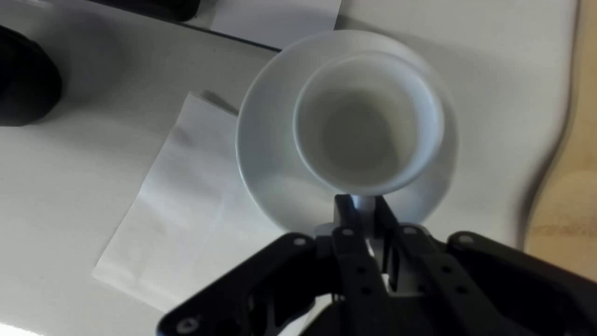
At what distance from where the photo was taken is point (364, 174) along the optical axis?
15.9 cm

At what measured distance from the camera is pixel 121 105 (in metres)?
0.193

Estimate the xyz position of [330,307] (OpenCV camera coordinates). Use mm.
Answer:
(8, 38, 93)

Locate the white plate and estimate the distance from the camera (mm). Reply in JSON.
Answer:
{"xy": [265, 154], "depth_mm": 171}

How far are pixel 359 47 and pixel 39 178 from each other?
0.190 metres

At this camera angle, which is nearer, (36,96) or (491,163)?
(36,96)

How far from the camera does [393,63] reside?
0.144m

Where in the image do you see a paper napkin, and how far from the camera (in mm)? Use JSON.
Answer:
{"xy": [177, 210], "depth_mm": 192}

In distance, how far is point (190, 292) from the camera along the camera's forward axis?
0.628 feet

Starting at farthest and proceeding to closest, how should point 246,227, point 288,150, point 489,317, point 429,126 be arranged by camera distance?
point 246,227, point 288,150, point 429,126, point 489,317

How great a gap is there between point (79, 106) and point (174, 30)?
0.069 meters

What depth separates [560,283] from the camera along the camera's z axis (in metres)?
0.097

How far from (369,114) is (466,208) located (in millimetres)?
84

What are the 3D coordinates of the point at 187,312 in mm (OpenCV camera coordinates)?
(-29, 36, 87)

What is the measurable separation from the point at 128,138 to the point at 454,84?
187 mm

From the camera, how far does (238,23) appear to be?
0.190 m

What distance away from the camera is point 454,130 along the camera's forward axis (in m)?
0.190

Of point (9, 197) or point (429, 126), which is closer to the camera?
point (429, 126)

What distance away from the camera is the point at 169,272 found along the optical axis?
0.191 meters

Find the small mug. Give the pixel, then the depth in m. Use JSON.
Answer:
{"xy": [362, 135], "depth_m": 0.165}
